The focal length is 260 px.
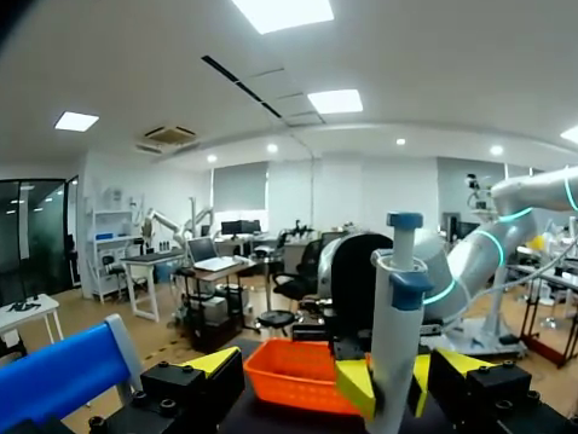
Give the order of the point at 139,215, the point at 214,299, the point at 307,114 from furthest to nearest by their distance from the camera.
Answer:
the point at 139,215 → the point at 307,114 → the point at 214,299

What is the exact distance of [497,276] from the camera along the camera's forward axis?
1.69 metres

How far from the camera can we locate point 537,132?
7.576 feet

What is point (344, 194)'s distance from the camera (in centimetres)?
520.2

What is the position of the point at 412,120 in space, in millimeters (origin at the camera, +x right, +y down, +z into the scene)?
(1740, -1504, 3297)

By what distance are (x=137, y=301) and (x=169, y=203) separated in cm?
271.2

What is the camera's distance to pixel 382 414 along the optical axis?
0.11m

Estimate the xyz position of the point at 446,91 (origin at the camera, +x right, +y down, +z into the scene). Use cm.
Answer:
(166.2, -151.5, 225.0)

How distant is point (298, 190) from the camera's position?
569.0 centimetres

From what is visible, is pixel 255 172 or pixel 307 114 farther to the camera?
pixel 255 172

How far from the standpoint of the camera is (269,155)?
5.42 m

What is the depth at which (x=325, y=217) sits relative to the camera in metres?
5.33

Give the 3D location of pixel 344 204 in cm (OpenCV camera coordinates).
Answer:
(112.1, -25.8, 520.1)

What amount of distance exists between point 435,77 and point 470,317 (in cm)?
281.0

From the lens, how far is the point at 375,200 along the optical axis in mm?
5067

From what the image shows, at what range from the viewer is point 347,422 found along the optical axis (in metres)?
0.35

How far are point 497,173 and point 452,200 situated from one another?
1.30 m

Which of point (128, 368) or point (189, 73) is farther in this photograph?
point (189, 73)

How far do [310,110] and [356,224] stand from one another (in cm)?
265.1

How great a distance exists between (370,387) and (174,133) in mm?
4324

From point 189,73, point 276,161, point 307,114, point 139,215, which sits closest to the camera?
point 189,73

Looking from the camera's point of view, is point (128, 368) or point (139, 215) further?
point (139, 215)

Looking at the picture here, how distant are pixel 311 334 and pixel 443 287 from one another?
261mm
